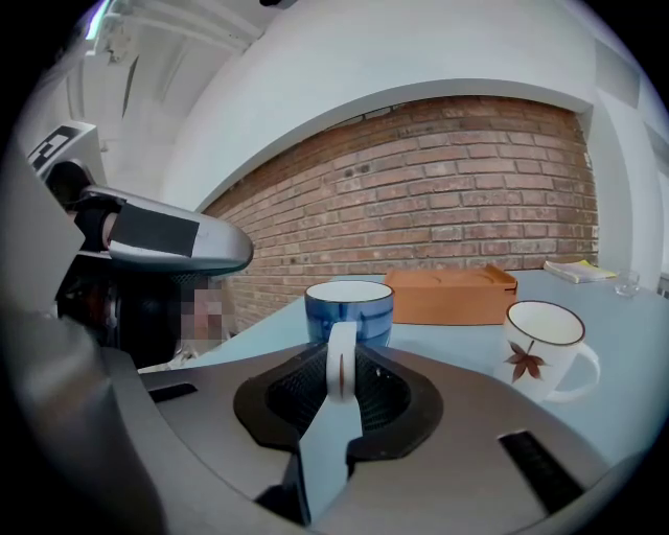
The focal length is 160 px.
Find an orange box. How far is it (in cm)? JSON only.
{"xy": [440, 296], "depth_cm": 23.5}
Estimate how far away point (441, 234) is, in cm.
50.0
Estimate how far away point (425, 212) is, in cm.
50.8
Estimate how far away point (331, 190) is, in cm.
65.1
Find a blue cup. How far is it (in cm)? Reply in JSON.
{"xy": [326, 303], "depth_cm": 11.3}
